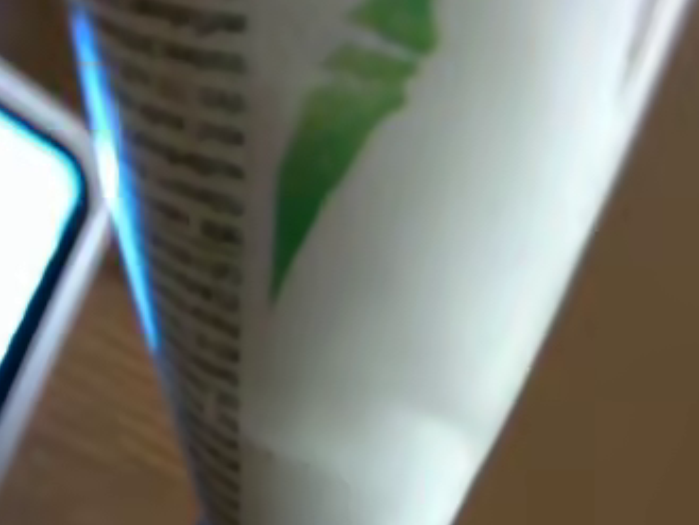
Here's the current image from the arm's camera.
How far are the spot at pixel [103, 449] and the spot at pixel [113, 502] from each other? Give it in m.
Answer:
0.018 metres
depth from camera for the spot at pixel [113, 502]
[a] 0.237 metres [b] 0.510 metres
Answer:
[a] 0.237 metres
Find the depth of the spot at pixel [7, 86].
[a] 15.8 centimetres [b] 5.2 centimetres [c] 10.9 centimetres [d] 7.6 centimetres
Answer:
[a] 15.8 centimetres
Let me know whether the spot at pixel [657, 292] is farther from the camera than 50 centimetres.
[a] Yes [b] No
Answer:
[b] No
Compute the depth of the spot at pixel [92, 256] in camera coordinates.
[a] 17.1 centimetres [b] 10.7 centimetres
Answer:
[a] 17.1 centimetres
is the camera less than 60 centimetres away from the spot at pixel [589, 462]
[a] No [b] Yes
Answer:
[b] Yes
